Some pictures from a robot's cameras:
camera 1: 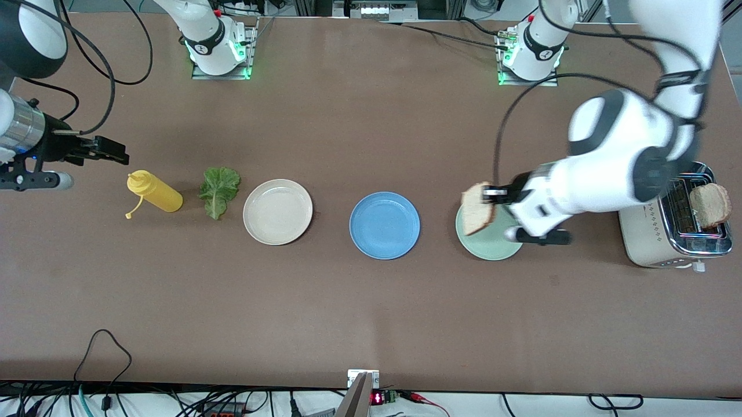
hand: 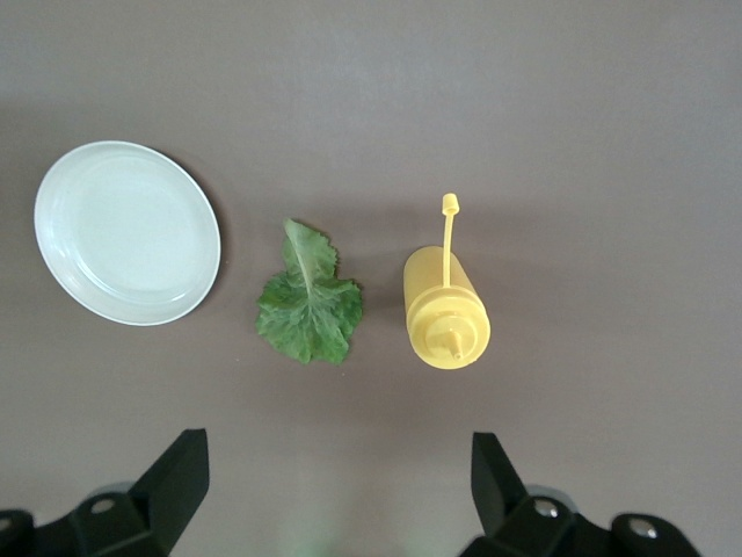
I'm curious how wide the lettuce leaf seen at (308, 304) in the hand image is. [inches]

4.4 inches

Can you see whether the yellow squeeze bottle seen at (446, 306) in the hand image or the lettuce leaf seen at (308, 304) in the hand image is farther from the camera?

The lettuce leaf

